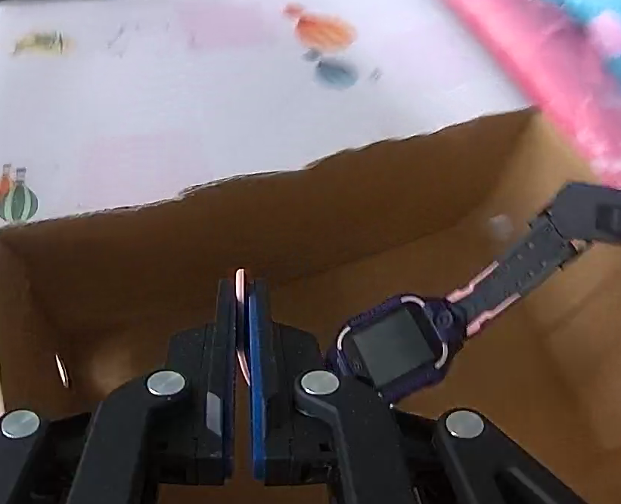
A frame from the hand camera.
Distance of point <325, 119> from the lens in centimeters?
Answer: 37.5 cm.
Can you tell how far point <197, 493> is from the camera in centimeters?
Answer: 21.3 cm.
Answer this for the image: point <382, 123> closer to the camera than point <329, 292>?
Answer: Nope.
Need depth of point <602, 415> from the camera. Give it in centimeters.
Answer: 24.9 cm.
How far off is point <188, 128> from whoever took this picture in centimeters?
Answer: 34.2 cm.
